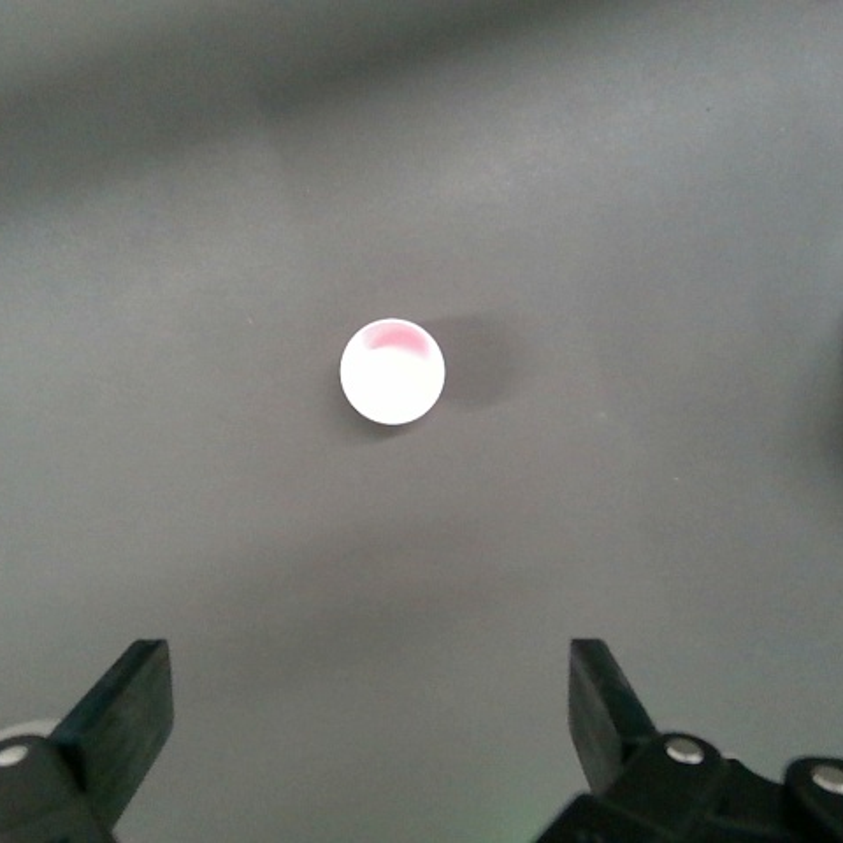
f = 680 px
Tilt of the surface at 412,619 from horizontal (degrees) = 0
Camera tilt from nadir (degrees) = 11
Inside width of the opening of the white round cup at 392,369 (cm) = 7.3
